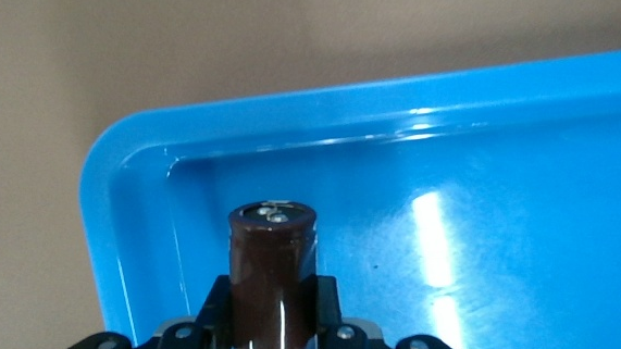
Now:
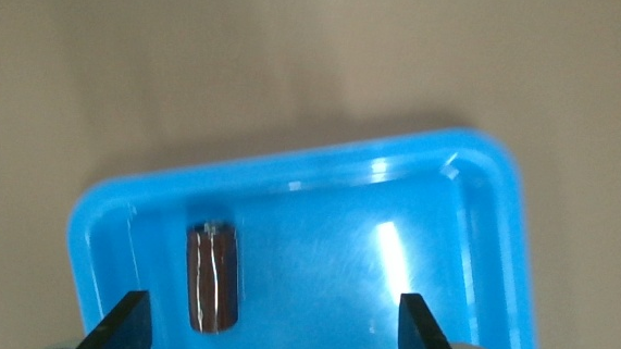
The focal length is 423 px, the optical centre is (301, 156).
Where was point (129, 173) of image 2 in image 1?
[167, 110]
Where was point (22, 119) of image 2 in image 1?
[19, 28]
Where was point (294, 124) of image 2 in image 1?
[411, 42]
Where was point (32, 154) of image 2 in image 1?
[34, 80]
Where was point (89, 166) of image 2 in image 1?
[111, 99]
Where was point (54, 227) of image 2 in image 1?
[66, 183]
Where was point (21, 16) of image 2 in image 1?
out of view
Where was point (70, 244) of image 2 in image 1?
[81, 207]
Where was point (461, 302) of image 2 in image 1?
out of view
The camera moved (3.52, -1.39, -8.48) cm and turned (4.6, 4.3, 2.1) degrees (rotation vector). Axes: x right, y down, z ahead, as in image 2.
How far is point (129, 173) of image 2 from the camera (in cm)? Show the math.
In image 1: (167, 110)
Lens distortion: small
Without the rotation = (167, 110) rotated by (-4.6, -4.3, -2.1) degrees = (131, 149)
Disparity in y = 149 - 173 = -24 px
Pixels from centre = 149 - 156 = -7 px
Depth = (focal length * move down - pixels from centre * move ahead) / disparity = (423 * (-1.39) - (-7) * (-8.48)) / (-24) = (-587.97 - 59.36) / (-24) = -647.33 / (-24) = 27.0 cm
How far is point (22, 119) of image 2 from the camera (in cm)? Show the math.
In image 1: (19, 28)
Lens distortion: small
Without the rotation = (19, 28) rotated by (-4.6, -4.3, -2.1) degrees = (-27, 70)
Disparity in x = -27 - 22 = -49 px
Pixels from centre = -27 - 301 = -328 px
Depth = (focal length * move right - pixels from centre * move ahead) / disparity = (423 * 3.52 - (-328) * (-8.48)) / (-49) = (1488.96 - 2781.44) / (-49) = -1292.48 / (-49) = 26.4 cm
